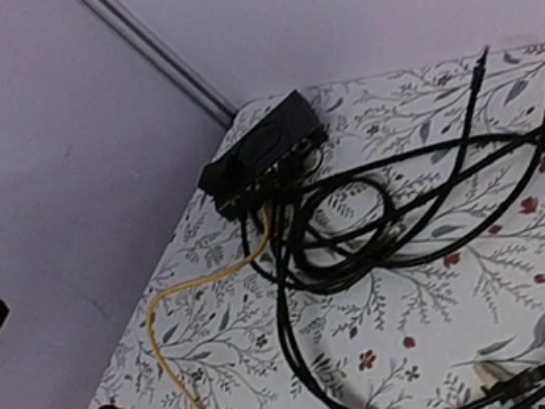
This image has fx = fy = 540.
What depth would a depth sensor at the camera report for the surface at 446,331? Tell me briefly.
Maybe 38 centimetres.

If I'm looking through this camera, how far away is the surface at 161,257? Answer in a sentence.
It's about 73 centimetres away.

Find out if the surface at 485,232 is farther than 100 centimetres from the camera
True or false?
false

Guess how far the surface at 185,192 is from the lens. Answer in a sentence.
The surface at 185,192 sits about 83 centimetres away.

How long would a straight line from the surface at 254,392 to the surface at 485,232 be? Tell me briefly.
Best guess: 25 centimetres.

